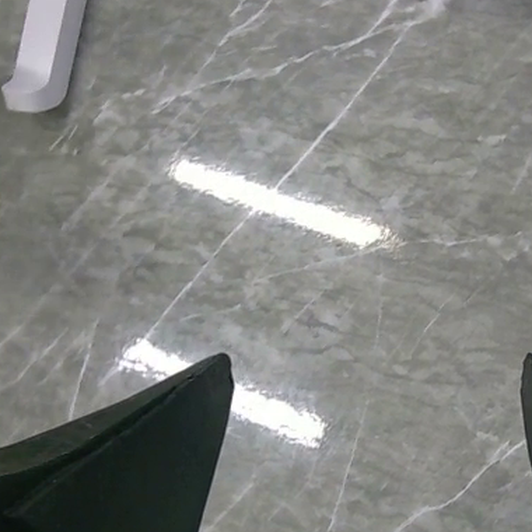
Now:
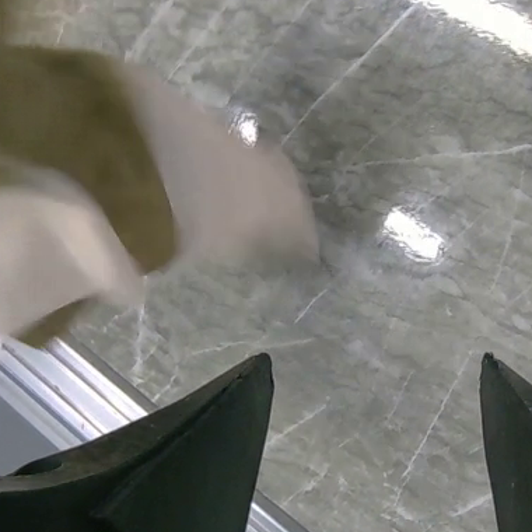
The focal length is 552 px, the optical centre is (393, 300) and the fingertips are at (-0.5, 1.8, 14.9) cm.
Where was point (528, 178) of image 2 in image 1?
[385, 267]
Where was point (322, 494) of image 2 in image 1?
out of view
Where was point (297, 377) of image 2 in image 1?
[224, 464]
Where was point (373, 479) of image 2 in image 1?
out of view
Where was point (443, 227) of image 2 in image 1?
[331, 311]
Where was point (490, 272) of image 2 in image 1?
[371, 337]
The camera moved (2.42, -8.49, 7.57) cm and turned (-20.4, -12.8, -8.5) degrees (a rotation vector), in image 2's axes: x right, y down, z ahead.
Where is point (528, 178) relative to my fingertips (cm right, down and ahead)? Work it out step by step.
Same point in image 1: (385, 267)
Lens distortion: small
Without the rotation = (385, 267) rotated by (20.4, 12.8, 8.5) degrees = (538, 62)
Shift in y = 62 - 178 = -116 px
Pixels from centre = 62 - 300 = -238 px
Depth = (focal length · move down - pixels from centre · move ahead) / shift = (552 · (-8.49) - (-238) · 7.57) / (-116) = (-4686.48 - (-1801.66)) / (-116) = -2884.82 / (-116) = 24.9 cm
Right of the camera = (x - centre x) · depth / focal length = (528 - 393) · 24.9 / 552 = 6.1 cm
Down from the camera = (y - centre y) · depth / focal length = (178 - 300) · 24.9 / 552 = -5.5 cm
Offset = (right, down, depth) - fingertips = (6.1, -5.5, 24.9) - (-0.5, 1.8, 14.9) = (6.6, -7.3, 10.0) cm
Would closing now pinch that exact spot? no
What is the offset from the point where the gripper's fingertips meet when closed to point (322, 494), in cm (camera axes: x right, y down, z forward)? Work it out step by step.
Same point in image 1: out of view, so can't triangulate
Depth by eye ≈ 33.7 cm
Right of the camera = (x - centre x) · depth / focal length = (322 - 393) · 33.7 / 552 = -4.3 cm
Down from the camera = (y - centre y) · depth / focal length = (494 - 300) · 33.7 / 552 = 11.8 cm
Offset = (right, down, depth) - fingertips = (-4.3, 11.8, 33.7) - (-0.5, 1.8, 14.9) = (-3.8, 10.0, 18.8) cm
Would closing now pinch that exact spot? no
